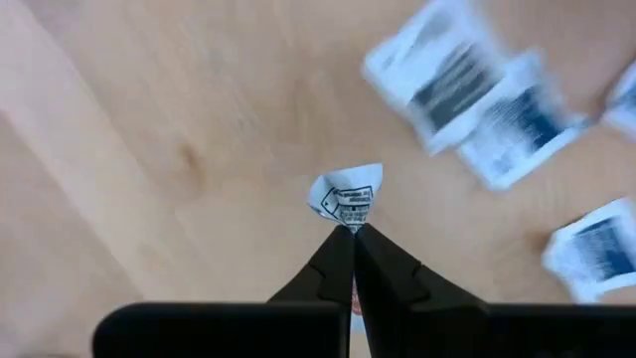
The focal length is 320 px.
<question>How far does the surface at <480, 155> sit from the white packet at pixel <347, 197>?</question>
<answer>About 77 mm</answer>
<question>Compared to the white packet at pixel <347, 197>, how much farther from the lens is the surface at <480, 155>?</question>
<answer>About 37 mm</answer>
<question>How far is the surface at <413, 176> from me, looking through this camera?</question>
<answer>About 156 mm</answer>
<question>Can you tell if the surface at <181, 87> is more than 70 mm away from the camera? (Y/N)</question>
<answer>Y</answer>
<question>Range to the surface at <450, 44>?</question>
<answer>About 134 mm</answer>
